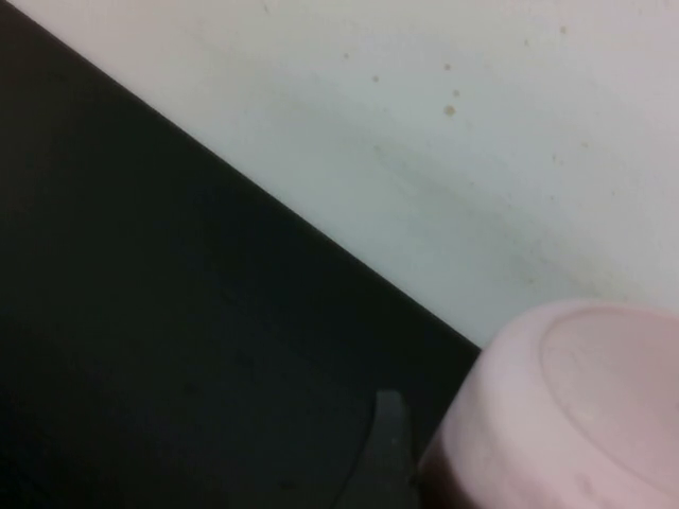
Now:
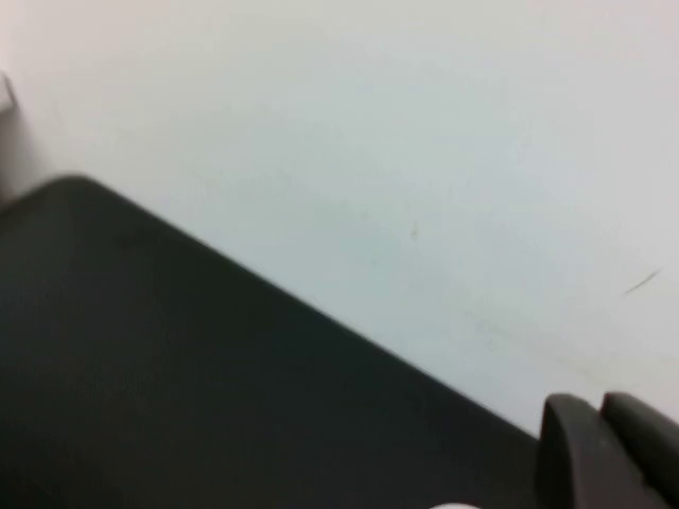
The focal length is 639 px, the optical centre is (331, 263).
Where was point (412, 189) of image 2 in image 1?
[473, 36]
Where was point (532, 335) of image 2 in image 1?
[599, 285]
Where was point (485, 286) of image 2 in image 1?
[549, 208]
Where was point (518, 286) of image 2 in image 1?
[602, 214]
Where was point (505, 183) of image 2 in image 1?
[641, 40]
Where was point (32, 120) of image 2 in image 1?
out of view
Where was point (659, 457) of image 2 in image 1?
on the gripper
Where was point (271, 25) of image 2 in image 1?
out of view
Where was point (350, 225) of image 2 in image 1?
[357, 90]
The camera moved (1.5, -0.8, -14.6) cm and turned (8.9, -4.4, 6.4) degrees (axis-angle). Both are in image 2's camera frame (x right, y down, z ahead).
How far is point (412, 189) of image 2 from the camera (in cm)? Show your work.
Same point in image 1: (473, 36)
Lens distortion: small
With the camera's turn undone = (473, 36) rotated by (-8.9, 4.4, -6.4) degrees = (498, 123)
Parallax in x = 498 - 412 = 86 px
Pixels from centre = 498 - 331 = 167 px
Depth = (focal length × move right - pixels from centre × move ahead) / parallax = (639 × 1.5 - 167 × (-14.6)) / 86 = (958.5 - (-2438.2)) / 86 = 3396.7 / 86 = 39.5 cm
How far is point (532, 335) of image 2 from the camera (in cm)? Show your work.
Same point in image 1: (599, 285)
Lens distortion: small
With the camera's turn undone = (599, 285) rotated by (-8.9, 4.4, -6.4) degrees = (670, 354)
Parallax in x = 670 - 532 = 138 px
Pixels from centre = 670 - 331 = 339 px
Depth = (focal length × move right - pixels from centre × move ahead) / parallax = (639 × 1.5 - 339 × (-14.6)) / 138 = (958.5 - (-4949.4)) / 138 = 5907.9 / 138 = 42.8 cm
